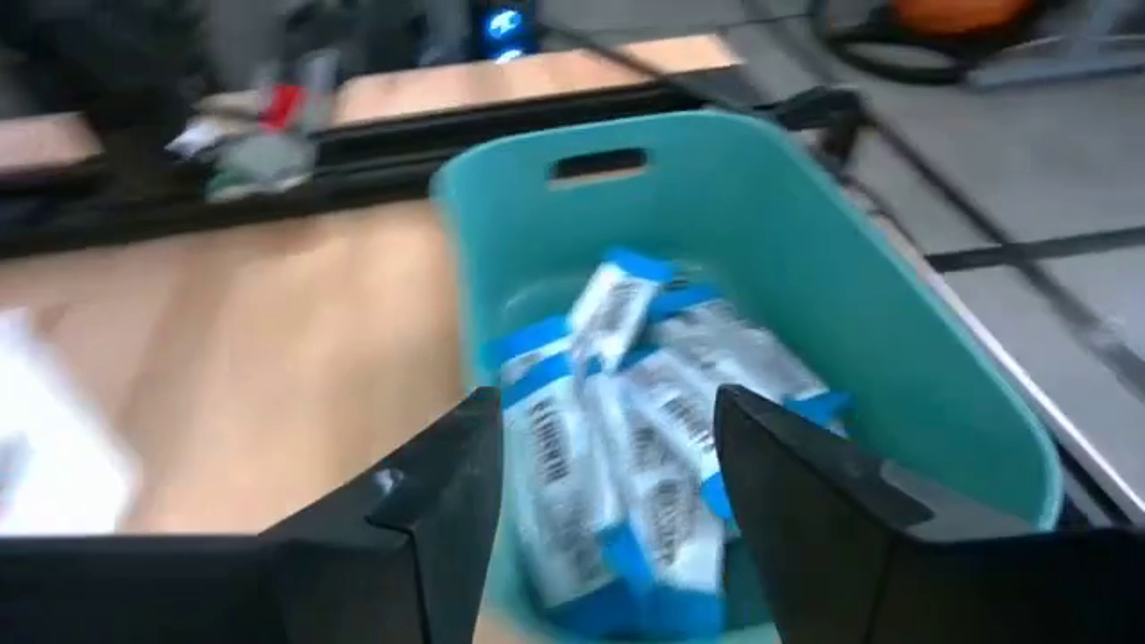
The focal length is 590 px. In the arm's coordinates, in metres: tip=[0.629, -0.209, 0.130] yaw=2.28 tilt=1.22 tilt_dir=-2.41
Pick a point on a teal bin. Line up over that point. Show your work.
Teal bin: at (729, 206)
Going straight down, the gripper lands at: (617, 630)
Offset right in the image: about 0.062 m
Offset up in the image: about 0.172 m
Image right, in the arm's axes = (cos(yaw), sin(yaw)) = (cos(2.28), sin(2.28)) = (-0.651, 0.759)
Image up, in the arm's axes = (-sin(yaw), cos(yaw)) = (-0.759, -0.651)
Move = offset right * image right + offset up * image up = 0.062 * (-0.651, 0.759) + 0.172 * (-0.759, -0.651) = (-0.171, -0.065) m
New position = tip + move = (0.629, -0.209) + (-0.171, -0.065) = (0.458, -0.274) m
Distance to move = sqrt((-0.171)^2 + (-0.065)^2) = 0.183 m
Lined up before moving (within 0.02 m)? 0.183 >= 0.02, so no
